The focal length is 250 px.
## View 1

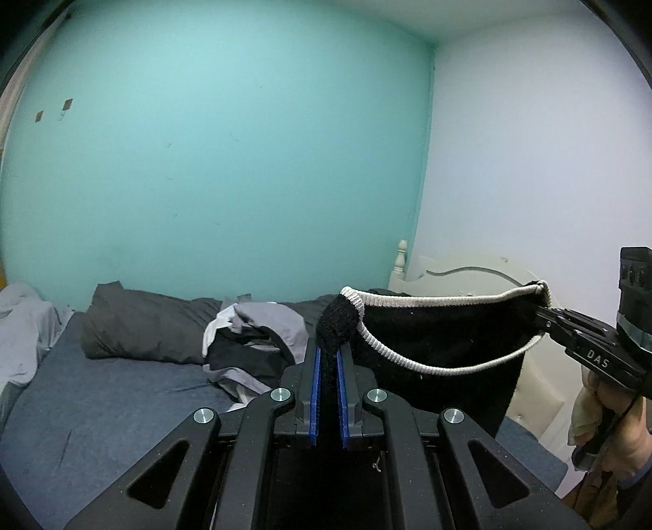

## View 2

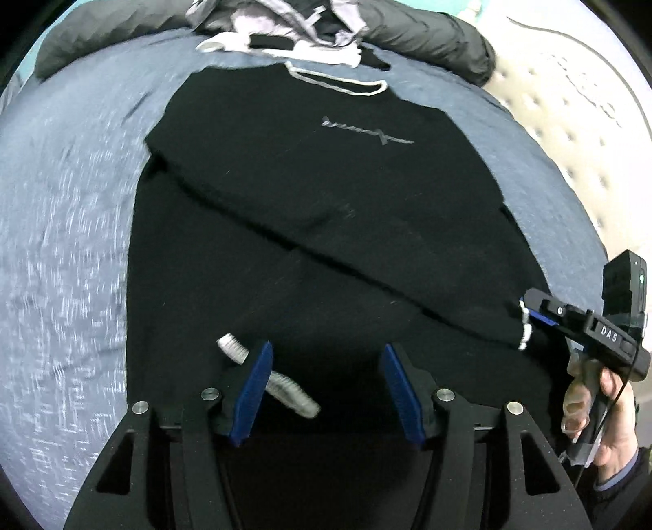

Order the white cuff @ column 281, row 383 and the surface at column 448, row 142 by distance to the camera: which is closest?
The white cuff @ column 281, row 383

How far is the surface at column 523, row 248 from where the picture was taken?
26.0 centimeters

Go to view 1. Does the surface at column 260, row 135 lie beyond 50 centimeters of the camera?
Yes

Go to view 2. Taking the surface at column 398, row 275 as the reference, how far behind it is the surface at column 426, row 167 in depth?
8.0 centimeters

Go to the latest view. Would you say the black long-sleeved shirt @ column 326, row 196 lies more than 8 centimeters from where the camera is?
Yes

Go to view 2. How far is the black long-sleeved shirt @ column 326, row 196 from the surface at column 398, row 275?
8.2 centimeters

